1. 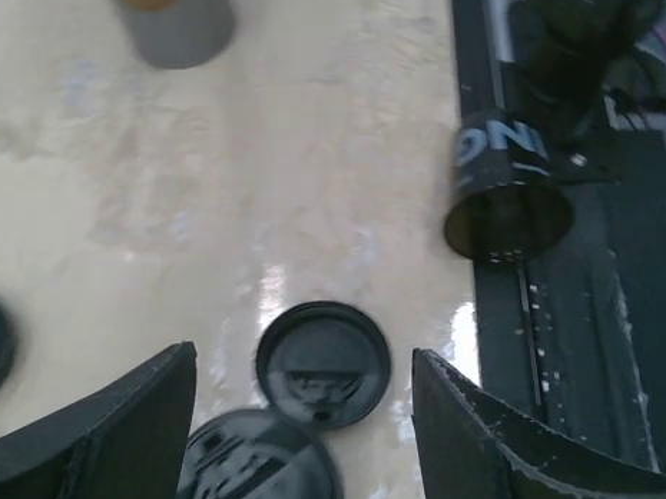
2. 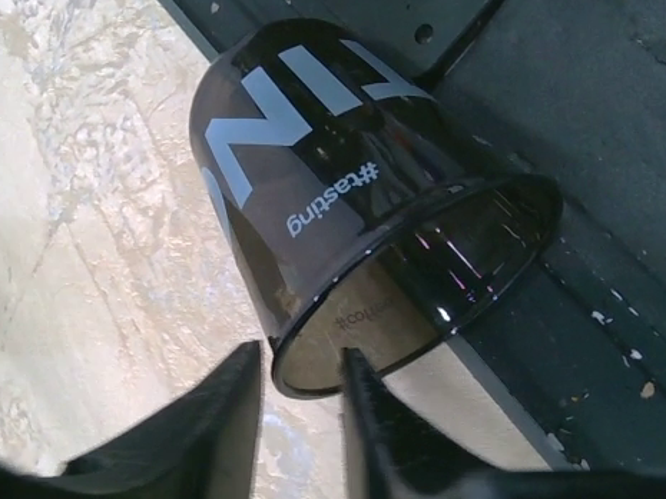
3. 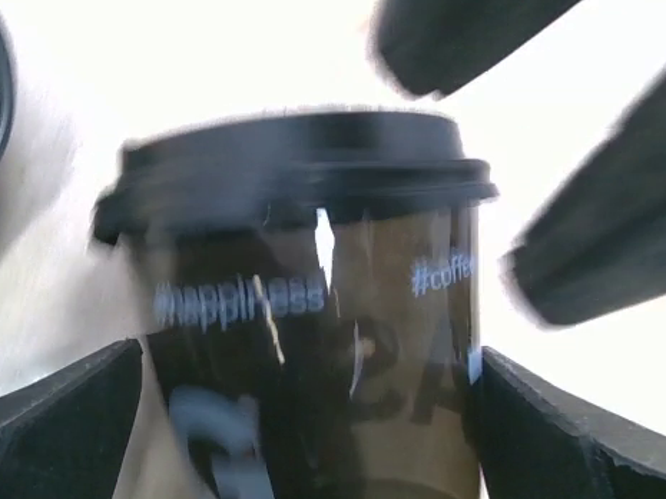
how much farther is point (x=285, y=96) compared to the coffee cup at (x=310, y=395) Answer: 0.109 m.
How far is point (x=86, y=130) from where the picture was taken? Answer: 0.174 m.
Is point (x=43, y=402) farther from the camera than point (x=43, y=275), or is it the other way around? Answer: Point (x=43, y=275).
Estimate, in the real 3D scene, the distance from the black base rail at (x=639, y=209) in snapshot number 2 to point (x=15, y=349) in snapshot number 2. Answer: 0.316 m.
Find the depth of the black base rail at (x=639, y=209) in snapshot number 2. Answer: 0.153 m.
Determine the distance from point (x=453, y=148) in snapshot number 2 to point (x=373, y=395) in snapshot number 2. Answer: 0.058 m.
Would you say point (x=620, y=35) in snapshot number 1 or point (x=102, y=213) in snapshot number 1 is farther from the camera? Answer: Point (x=102, y=213) in snapshot number 1.
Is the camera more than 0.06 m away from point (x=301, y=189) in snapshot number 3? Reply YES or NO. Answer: YES.
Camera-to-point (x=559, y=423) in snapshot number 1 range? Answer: 0.362 m.
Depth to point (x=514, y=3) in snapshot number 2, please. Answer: 0.170 m.
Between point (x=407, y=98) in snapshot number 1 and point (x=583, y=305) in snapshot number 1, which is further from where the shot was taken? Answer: Point (x=407, y=98) in snapshot number 1.
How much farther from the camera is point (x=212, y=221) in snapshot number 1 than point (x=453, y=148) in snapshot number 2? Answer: 0.318 m.
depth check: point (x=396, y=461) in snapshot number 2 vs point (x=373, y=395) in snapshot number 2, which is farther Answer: Point (x=373, y=395) in snapshot number 2.
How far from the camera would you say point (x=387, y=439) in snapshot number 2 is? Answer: 0.085 m.
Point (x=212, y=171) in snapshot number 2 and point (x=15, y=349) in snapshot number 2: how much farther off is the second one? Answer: 0.156 m.
